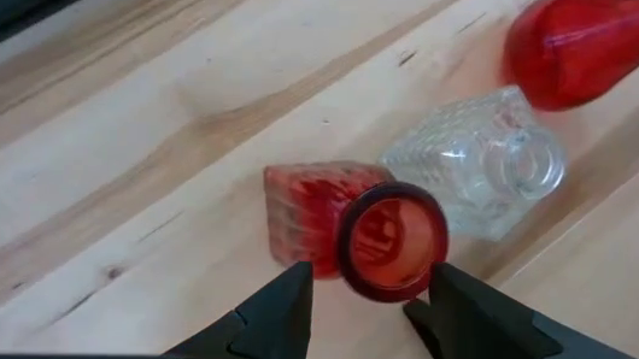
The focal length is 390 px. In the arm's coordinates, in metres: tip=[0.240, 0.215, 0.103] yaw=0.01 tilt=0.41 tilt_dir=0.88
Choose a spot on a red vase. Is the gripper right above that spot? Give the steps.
Red vase: at (584, 35)
Going straight down, the gripper lands at: (369, 275)
Offset right in the image ~ 0.134 m
Offset up in the image ~ 0.106 m
Image right, in the arm's axes = (cos(yaw), sin(yaw)) = (cos(0.01), sin(0.01)) = (1.000, 0.010)
Image up, in the arm's axes = (-sin(yaw), cos(yaw)) = (-0.010, 1.000)
Move = offset right * image right + offset up * image up = 0.134 * (1.000, 0.010) + 0.106 * (-0.010, 1.000) = (0.133, 0.107) m
Target = tip + move = (0.240, 0.215) + (0.133, 0.107) = (0.373, 0.322) m
Length of the move = sqrt(0.133**2 + 0.107**2) = 0.171 m
Lined up (within 0.02 m)? 0.171 >= 0.02, so no
